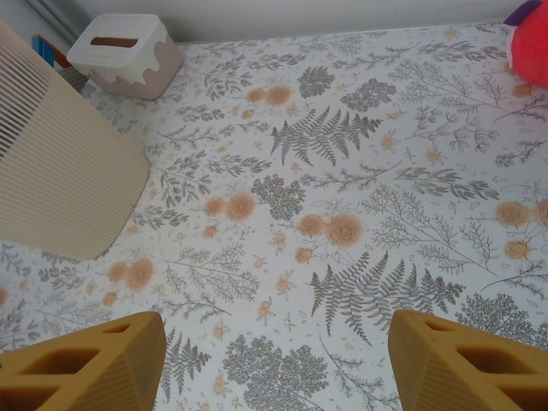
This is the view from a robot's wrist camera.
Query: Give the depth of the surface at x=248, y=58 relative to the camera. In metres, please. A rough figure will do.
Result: Approx. 0.59 metres
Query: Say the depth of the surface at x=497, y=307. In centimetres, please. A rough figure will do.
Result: Approx. 32 centimetres
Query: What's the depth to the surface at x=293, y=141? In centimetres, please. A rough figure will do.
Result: Approx. 48 centimetres
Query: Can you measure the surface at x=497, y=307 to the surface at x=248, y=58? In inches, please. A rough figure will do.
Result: Approx. 20 inches
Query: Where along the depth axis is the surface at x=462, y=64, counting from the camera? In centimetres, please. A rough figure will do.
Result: Approx. 44 centimetres
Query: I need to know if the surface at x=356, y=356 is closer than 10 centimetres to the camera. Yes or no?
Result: No
